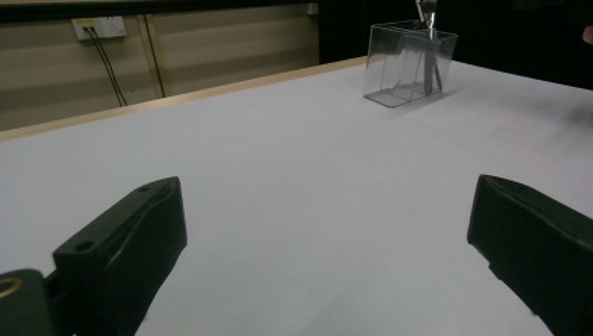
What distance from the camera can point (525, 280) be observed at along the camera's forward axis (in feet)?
0.245

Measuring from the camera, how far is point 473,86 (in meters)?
0.497

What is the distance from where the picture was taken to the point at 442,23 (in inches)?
36.30

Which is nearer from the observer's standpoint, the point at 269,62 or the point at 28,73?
the point at 28,73

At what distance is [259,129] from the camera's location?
359mm

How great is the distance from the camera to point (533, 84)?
0.508 m

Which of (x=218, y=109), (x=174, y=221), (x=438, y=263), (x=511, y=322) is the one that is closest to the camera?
(x=174, y=221)

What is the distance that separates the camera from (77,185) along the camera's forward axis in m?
0.266

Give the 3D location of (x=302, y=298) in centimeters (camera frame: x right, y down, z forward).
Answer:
(0.4, 7.7, 17.8)

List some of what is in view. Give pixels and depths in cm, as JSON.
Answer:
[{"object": "organizer", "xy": [399, 66], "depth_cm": 39.2}]

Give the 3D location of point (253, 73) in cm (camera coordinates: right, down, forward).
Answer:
(-24.2, -54.5, 175.0)

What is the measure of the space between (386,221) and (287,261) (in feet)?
0.277

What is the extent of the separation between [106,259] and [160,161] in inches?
10.27

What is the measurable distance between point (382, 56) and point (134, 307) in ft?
1.359

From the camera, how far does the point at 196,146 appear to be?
32.6cm

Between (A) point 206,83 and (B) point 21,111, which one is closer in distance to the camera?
(B) point 21,111

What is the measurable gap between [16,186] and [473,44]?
1030 millimetres

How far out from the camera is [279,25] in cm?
169.8
